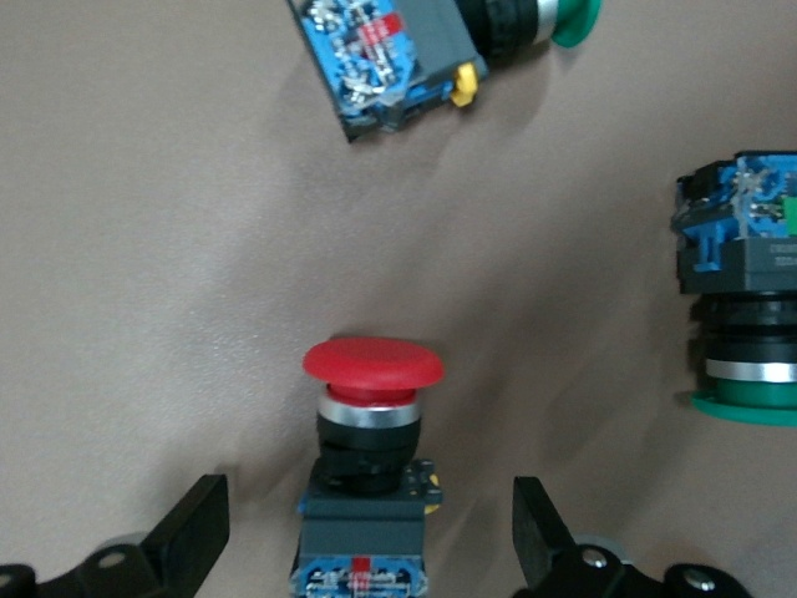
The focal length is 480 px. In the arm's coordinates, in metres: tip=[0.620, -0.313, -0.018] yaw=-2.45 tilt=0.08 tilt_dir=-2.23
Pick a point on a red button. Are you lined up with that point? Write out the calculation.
Red button: pixel (372, 462)
Going straight down, the gripper lands at: (372, 486)
Error right in the picture: about 0.000 m
Error up in the picture: about 0.023 m
Picture right, in the arm's axes = (cos(yaw), sin(yaw)) = (cos(-2.45), sin(-2.45)) = (-0.770, -0.638)
Picture up, in the arm's axes = (-sin(yaw), cos(yaw)) = (0.638, -0.770)
Move = error right * picture right + error up * picture up = 0.000 * (-0.770, -0.638) + 0.023 * (0.638, -0.770) = (0.015, -0.018) m
New position = tip + move = (0.620, -0.313) + (0.015, -0.018) = (0.635, -0.331) m
Length of the move = sqrt(0.015^2 + (-0.018)^2) = 0.023 m
Lined up (within 0.02 m)? 0.023 >= 0.02, so no
